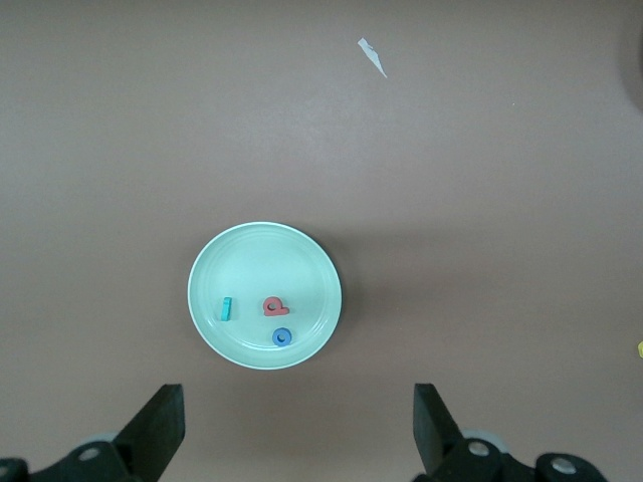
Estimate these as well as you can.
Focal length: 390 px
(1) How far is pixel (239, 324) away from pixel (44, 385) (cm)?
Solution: About 31 cm.
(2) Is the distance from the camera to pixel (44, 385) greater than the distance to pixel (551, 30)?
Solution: Yes.
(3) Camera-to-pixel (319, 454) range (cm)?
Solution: About 57 cm.
